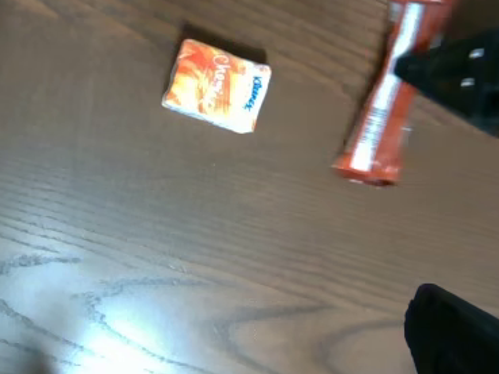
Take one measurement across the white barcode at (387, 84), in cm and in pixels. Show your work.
Actual span: about 15.3 cm
Edges: (359, 169), (416, 3)
Span in the image = sqrt((416 - 359)^2 + (169 - 3)^2) = 176 px
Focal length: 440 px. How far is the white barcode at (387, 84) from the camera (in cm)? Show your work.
Distance from the camera = focal length * actual span / span in the image = 440 * 15.3 / 176 = 38.2 cm
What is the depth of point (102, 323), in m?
0.36
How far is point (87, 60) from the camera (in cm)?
35.0
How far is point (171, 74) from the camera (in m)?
0.36
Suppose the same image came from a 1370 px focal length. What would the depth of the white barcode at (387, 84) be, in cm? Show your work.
Distance from the camera = focal length * actual span / span in the image = 1370 * 15.3 / 176 = 119.1 cm
